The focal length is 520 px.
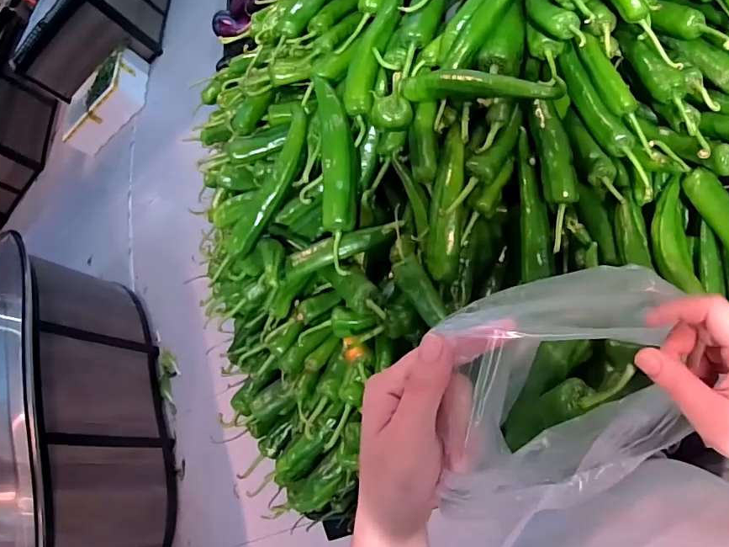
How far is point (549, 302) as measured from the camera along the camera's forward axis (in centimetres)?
29.8

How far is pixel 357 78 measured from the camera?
542 mm

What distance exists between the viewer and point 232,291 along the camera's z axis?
26.14 inches

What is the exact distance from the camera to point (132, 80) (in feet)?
10.21

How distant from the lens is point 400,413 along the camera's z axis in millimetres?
273

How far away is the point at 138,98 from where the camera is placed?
10.123 ft

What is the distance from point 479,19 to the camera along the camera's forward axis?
18.27 inches

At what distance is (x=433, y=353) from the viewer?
275mm

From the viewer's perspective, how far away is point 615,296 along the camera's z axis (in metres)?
0.32
